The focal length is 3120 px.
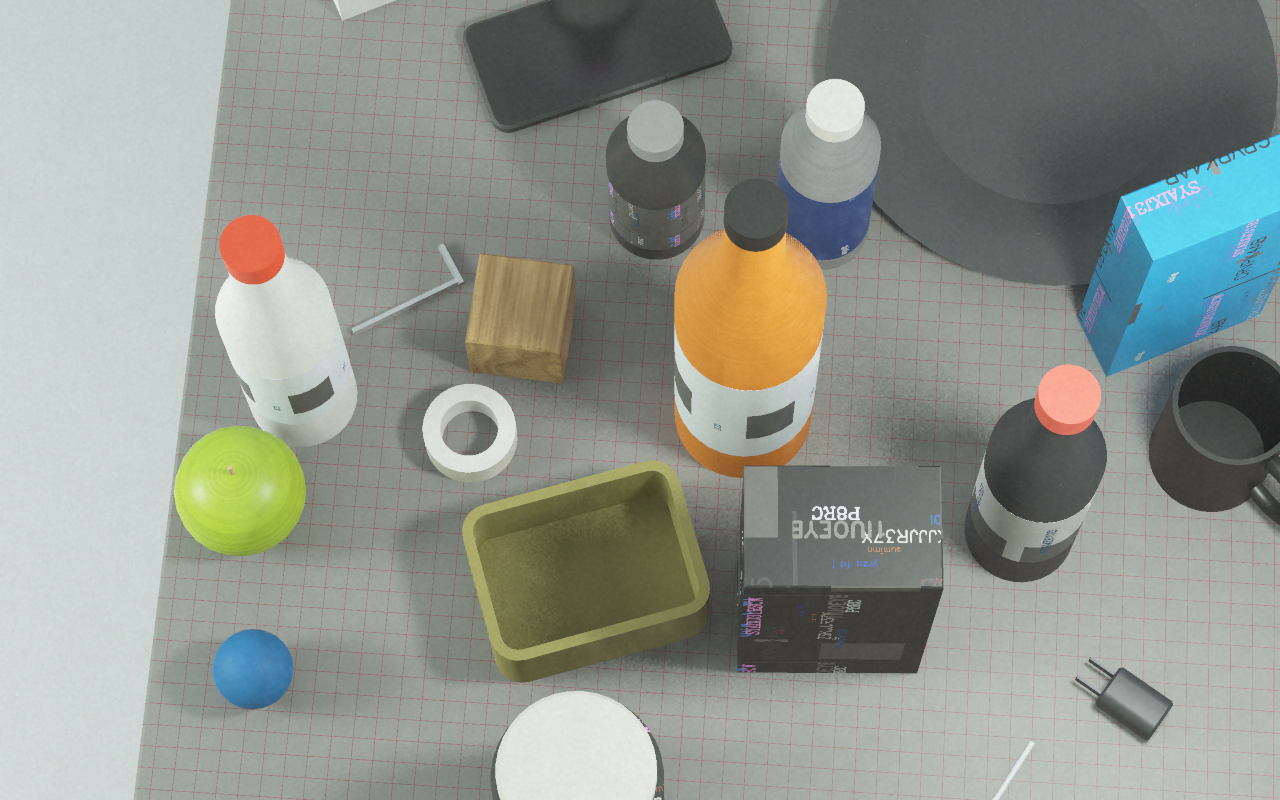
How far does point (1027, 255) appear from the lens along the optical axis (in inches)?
68.61

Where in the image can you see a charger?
(1130, 701)

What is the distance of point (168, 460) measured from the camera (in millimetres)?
2549

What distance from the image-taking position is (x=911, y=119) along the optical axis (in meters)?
1.778

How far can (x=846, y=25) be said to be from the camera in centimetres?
178.6

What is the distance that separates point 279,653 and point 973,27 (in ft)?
1.768

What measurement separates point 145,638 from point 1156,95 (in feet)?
3.484

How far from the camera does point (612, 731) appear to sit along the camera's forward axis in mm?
1540

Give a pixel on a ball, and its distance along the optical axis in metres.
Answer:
(252, 669), 1.643 metres

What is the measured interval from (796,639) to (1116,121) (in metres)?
0.380

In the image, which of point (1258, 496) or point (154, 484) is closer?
point (1258, 496)

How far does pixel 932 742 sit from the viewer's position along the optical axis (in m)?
1.669

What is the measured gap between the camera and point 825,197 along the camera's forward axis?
65.17 inches

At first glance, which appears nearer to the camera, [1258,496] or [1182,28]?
[1258,496]

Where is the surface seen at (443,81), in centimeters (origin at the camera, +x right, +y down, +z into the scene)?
(-11.3, -18.3, 179.6)

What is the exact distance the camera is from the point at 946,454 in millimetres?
1721

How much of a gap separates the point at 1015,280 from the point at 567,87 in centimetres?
27.9

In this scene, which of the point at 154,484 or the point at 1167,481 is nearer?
the point at 1167,481

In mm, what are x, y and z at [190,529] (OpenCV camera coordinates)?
(-241, 69, 1670)
